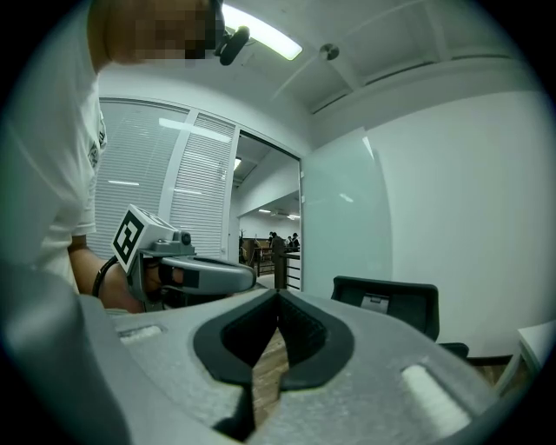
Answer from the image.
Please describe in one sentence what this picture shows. A wide-angle view over a gripper shows a person in a white shirt with a hand-held device bearing a black-and-white marker, in a white-walled room with blinds, an open doorway and a black chair.
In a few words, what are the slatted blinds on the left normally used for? Blocking light and providing privacy.
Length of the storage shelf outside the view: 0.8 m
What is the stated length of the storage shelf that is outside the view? 0.8 m
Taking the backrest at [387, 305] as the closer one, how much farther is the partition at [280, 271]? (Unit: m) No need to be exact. 2.4 m.
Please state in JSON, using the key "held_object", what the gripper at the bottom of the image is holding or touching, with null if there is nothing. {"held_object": null}
